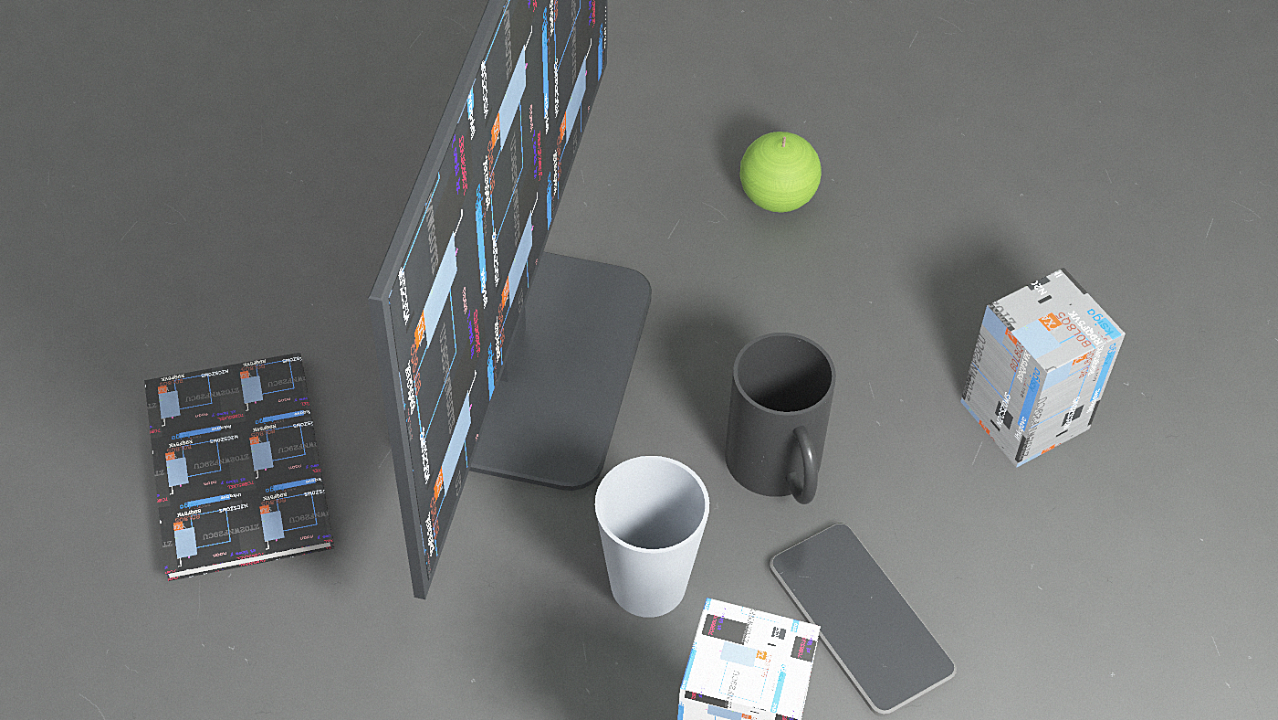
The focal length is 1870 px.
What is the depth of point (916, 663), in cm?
133.4
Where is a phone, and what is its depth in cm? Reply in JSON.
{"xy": [863, 619], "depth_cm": 135.4}
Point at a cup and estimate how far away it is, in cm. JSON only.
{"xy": [651, 520], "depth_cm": 136.1}
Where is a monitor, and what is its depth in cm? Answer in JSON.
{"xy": [486, 278], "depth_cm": 126.6}
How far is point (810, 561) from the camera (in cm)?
138.3
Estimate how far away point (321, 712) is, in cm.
131.1
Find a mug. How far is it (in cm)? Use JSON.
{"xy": [779, 438], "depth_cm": 136.2}
